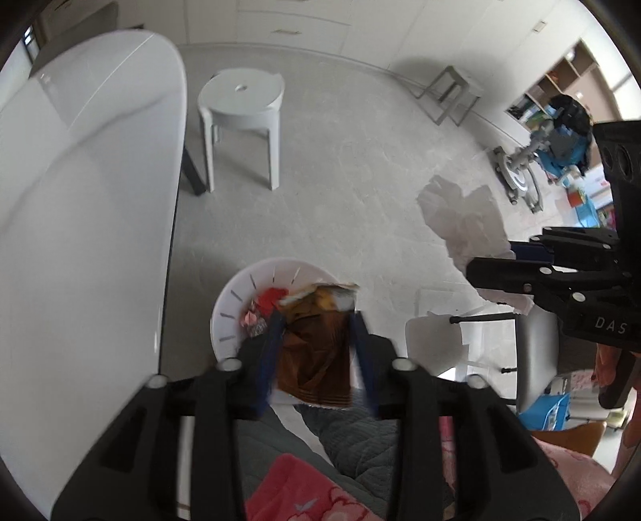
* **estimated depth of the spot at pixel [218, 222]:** 94.6 centimetres
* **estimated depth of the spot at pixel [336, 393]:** 10.4 centimetres
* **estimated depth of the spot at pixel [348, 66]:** 143.1 centimetres
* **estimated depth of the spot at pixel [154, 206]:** 18.5 centimetres
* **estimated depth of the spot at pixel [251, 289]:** 52.7 centimetres
